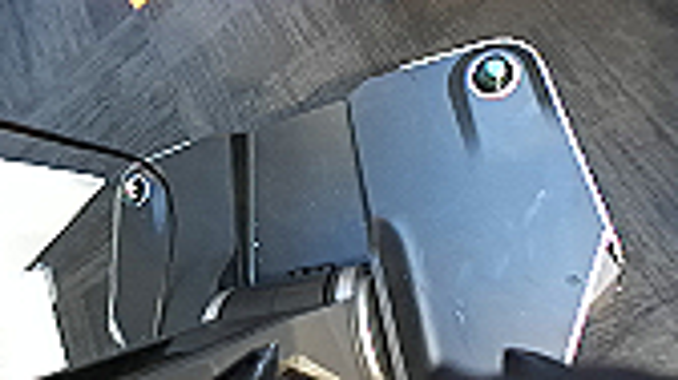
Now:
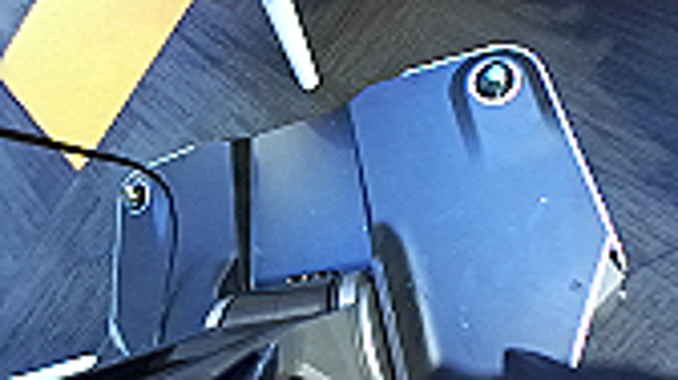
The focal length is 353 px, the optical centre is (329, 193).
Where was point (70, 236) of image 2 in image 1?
[114, 57]
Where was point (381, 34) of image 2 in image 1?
out of view
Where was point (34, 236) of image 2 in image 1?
[80, 47]
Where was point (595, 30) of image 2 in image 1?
out of view
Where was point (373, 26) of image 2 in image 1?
out of view
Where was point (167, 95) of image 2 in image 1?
out of view
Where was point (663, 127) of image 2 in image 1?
out of view
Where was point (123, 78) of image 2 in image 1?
out of view
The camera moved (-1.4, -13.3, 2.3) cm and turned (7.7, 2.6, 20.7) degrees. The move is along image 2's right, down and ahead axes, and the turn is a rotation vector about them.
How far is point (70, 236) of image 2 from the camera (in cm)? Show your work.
Same point in image 1: (114, 57)
Lens distortion: small
Corrected for the turn = (114, 57) rotated by (-7.7, -2.6, -20.7) degrees = (72, 191)
Shift in y = 191 - 236 = -45 px
Pixels from centre = 191 - 193 = -2 px
Depth = (focal length * move down - pixels from centre * move ahead) / shift = (353 * (-13.3) - (-2) * 2.3) / (-45) = (-4694.9 - (-4.6)) / (-45) = -4690.3 / (-45) = 104.2 cm
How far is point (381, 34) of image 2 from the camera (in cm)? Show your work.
Same point in image 1: out of view, so can't triangulate
Depth ≈ 81.8 cm
